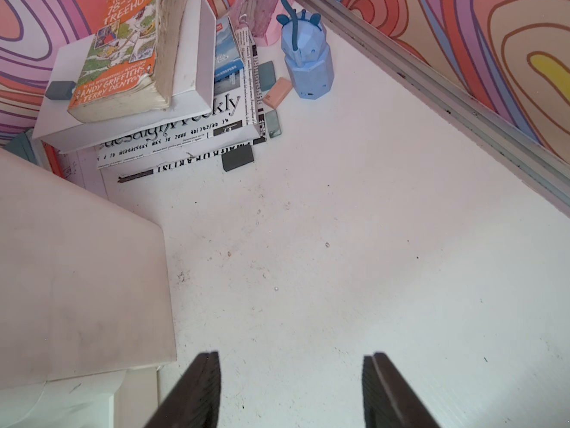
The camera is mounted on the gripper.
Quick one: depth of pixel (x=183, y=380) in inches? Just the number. 3.2
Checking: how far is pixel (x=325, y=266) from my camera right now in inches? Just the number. 13.3
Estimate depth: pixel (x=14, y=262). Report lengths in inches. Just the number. 8.9
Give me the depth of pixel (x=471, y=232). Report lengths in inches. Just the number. 12.0
